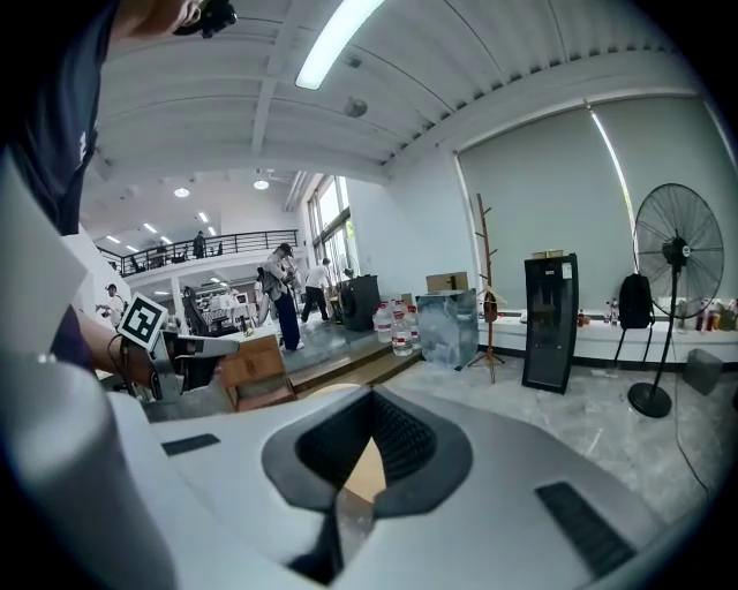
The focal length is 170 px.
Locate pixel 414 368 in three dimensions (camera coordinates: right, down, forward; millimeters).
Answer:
(507, 819, 1923)

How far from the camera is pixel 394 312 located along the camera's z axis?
6.869ft

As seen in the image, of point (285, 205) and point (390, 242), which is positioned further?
point (285, 205)

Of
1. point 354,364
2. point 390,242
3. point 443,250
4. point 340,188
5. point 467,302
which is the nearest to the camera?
point 467,302

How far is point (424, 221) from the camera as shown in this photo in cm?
229.2

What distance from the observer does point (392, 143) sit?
2.003m

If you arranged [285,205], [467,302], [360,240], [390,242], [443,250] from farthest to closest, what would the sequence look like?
[285,205] > [360,240] > [390,242] > [443,250] > [467,302]

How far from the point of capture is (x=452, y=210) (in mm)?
1940

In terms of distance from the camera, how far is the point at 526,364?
3.666 feet

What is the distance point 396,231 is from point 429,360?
2040mm

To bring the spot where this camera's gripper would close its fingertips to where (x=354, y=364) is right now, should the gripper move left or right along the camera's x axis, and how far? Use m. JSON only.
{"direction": "left", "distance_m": 0.185}

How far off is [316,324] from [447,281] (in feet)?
9.690

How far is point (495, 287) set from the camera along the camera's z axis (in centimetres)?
186.1

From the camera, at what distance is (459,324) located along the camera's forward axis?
161.8cm

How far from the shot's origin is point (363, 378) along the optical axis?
171.8 cm

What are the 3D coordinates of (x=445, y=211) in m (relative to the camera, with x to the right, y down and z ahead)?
(0.964, -1.125, 2.016)

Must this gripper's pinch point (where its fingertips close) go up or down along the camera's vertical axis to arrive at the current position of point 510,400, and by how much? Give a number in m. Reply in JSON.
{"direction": "down", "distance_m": 0.762}

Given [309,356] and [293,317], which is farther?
[293,317]

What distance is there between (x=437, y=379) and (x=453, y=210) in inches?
78.42

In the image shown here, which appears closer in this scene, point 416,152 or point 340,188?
point 416,152

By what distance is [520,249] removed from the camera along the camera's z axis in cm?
154.3

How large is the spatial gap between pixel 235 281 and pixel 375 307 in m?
7.184

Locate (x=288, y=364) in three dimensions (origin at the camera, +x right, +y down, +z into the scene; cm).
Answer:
(-98.8, 80.0, 190.4)

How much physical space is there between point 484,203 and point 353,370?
2.542 m

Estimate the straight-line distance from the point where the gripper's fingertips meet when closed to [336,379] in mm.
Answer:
1893

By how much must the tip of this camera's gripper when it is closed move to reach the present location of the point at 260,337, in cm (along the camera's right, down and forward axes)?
(-97.3, 29.0, 125.9)

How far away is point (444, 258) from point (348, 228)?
10.357 feet
